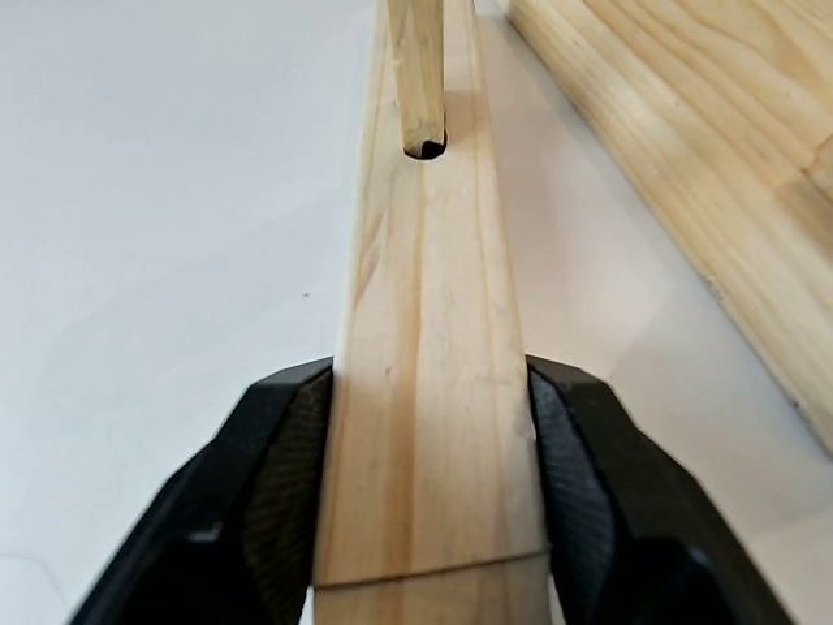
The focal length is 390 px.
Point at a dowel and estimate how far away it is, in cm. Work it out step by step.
Position in the image: (421, 64)
Opposite edges: (395, 81), (442, 79)
Size in the image = sqrt((442 - 395)^2 + (81 - 79)^2) = 47 px
True size ≈ 1.2 cm
Distance from the camera = focal length * true size / size in the image = 390 * 1.2 / 47 = 10.0 cm
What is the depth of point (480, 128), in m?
0.111
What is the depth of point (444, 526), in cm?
6.8
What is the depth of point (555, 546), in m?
0.066
